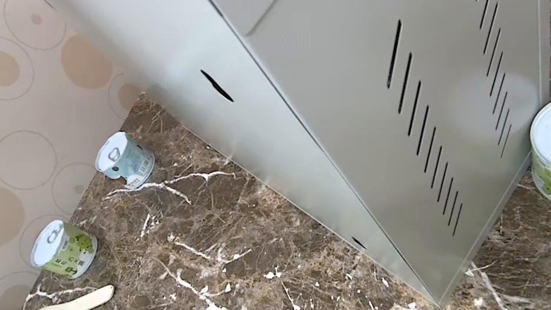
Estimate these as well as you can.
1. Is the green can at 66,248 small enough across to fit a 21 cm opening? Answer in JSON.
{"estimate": true}
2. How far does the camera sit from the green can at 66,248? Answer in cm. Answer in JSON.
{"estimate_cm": 62.8}
